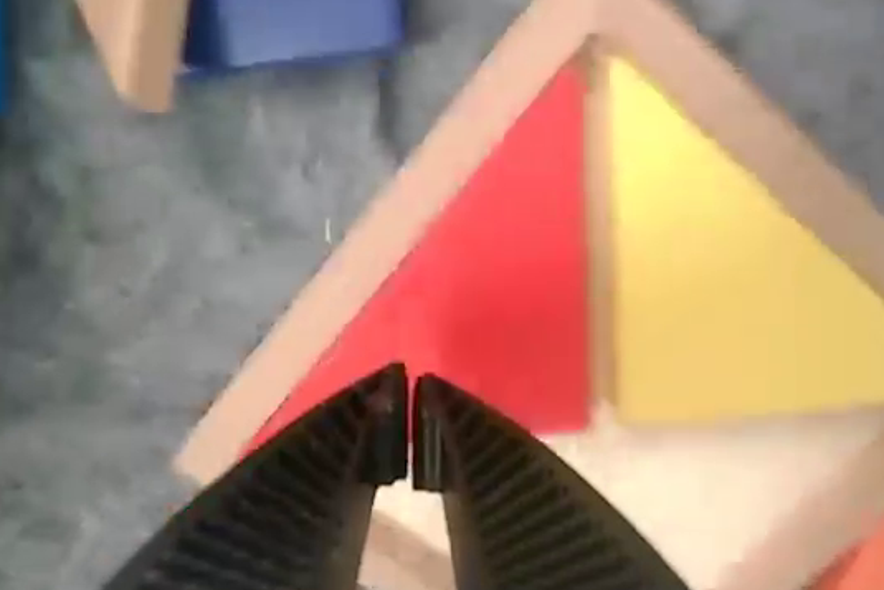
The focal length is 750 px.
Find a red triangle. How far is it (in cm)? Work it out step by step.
Position in the image: (481, 308)
Opposite edges: (409, 253), (588, 402)
Span in the image = √((588 - 409)² + (402 - 253)²) = 233 px
Real span ≈ 4.4 cm
Depth = focal length × real span / span in the image = 750 × 4.4 / 233 = 14.2 cm
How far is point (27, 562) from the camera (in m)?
0.154
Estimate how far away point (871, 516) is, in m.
0.149
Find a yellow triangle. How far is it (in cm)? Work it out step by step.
Position in the image: (742, 319)
Opposite edges: (619, 408), (795, 220)
Span in the image = √((795 - 619)² + (408 - 220)²) = 258 px
Real span ≈ 4.6 cm
Depth = focal length × real span / span in the image = 750 × 4.6 / 258 = 13.4 cm
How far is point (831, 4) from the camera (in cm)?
12.9
